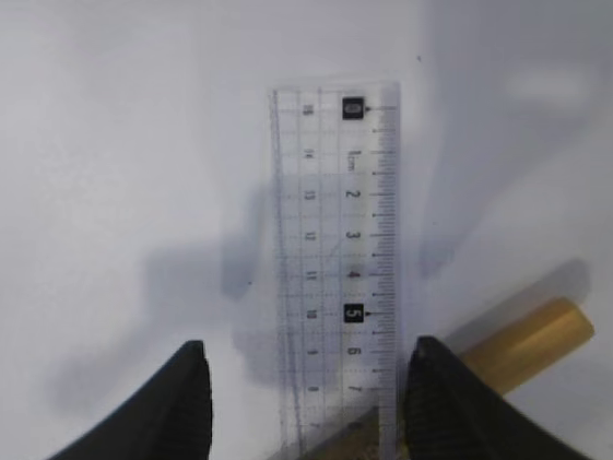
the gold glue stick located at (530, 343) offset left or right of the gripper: 57 mm right
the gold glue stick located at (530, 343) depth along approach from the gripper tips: 14 mm
